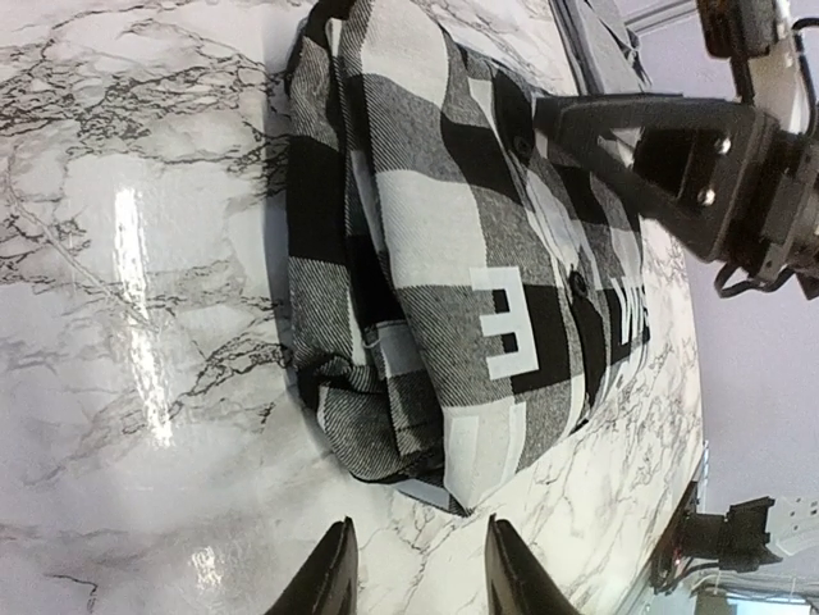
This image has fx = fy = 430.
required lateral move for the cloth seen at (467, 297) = Right.
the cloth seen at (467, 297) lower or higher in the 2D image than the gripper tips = Higher.
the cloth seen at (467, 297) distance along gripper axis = 59 millimeters.
